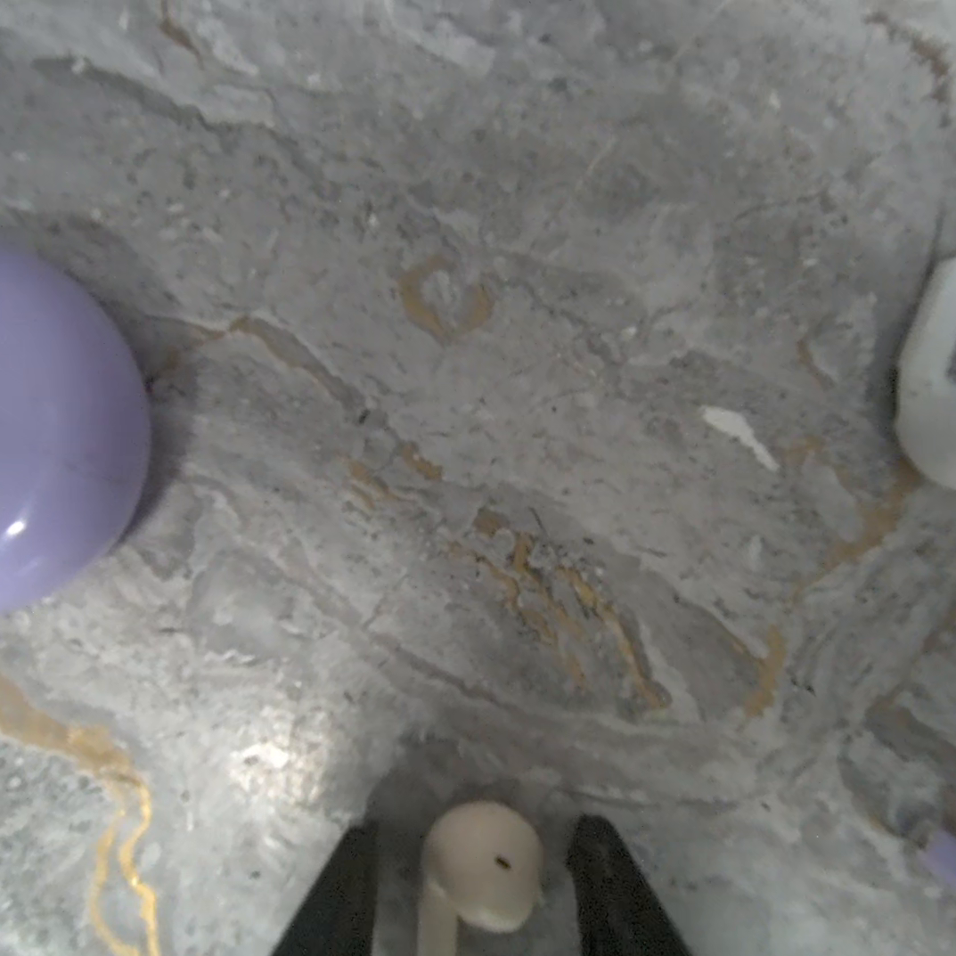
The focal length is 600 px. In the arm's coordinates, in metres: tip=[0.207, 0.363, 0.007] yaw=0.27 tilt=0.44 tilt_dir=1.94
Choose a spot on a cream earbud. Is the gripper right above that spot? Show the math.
Cream earbud: pixel (478, 878)
Where the gripper would land: (470, 858)
Error right in the picture ~ 0.001 m
Error up in the picture ~ 0.000 m
Picture right, in the arm's axes = (cos(yaw), sin(yaw)) = (cos(0.27), sin(0.27)) = (0.964, 0.267)
Picture up, in the arm's axes = (-sin(yaw), cos(yaw)) = (-0.267, 0.964)
Move = error right * picture right + error up * picture up = 0.001 * (0.964, 0.267) + 0.000 * (-0.267, 0.964) = (0.001, 0.000) m
Target = tip + move = (0.207, 0.363) + (0.001, 0.000) = (0.208, 0.363) m
Length of the move = sqrt(0.001**2 + 0.000**2) = 0.001 m
Lined up (within 0.02 m)? 0.001 < 0.02, so yes
